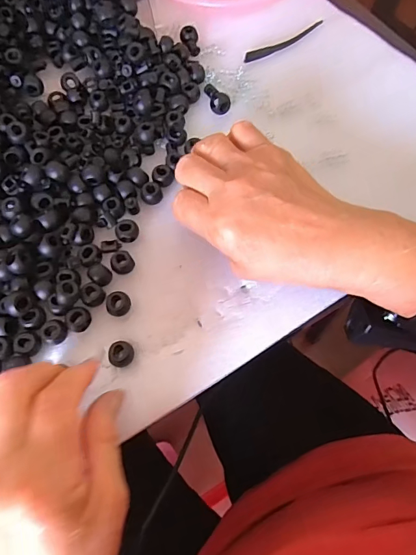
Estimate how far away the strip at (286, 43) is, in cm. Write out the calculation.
Edges: (244, 58), (322, 23)
Actual size ≈ 8.1 cm
Apparent size = √((322 − 244)² + (58 − 23)²) = 85 px
Focal length ≈ 410 px
Depth = focal length × actual size ÷ apparent size = 410 × 8.1 ÷ 85 = 39.1 cm
